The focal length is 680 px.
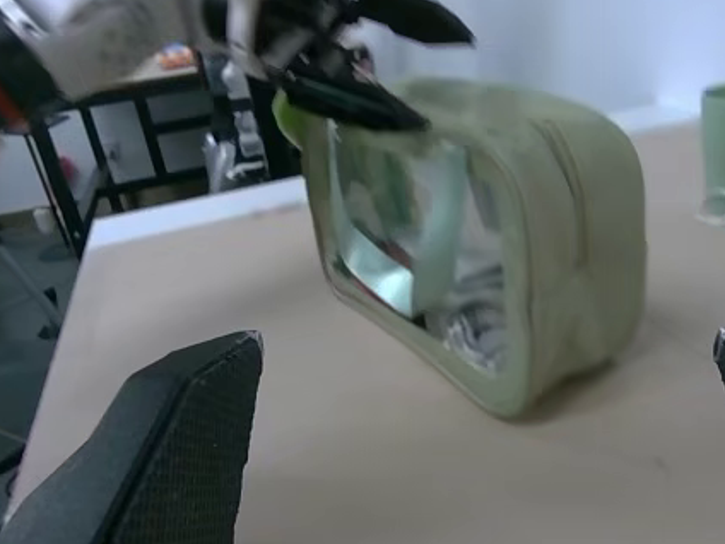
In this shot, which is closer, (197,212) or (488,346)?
(488,346)

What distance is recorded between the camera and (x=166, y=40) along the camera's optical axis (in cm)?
40.5

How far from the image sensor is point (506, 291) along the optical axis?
12.71 inches

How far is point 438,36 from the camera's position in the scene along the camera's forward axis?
1.337 ft

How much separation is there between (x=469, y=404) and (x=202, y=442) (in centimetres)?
31.0

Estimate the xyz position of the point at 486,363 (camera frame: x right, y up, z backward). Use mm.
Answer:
(67, -49, -358)

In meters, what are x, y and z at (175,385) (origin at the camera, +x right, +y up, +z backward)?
(-0.020, -0.013, -0.077)

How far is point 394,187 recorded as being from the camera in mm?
402

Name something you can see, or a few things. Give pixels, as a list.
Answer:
- green plush keychain (291, 117)

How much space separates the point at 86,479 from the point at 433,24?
1.254 ft

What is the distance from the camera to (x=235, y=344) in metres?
0.094

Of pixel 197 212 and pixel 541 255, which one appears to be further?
pixel 197 212

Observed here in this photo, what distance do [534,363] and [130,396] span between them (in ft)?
0.904

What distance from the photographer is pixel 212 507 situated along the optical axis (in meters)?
0.080

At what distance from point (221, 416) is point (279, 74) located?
31.6 cm

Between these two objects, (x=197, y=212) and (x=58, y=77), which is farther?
(x=197, y=212)

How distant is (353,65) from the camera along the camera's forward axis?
37.8 centimetres

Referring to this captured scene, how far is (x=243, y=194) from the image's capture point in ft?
2.645
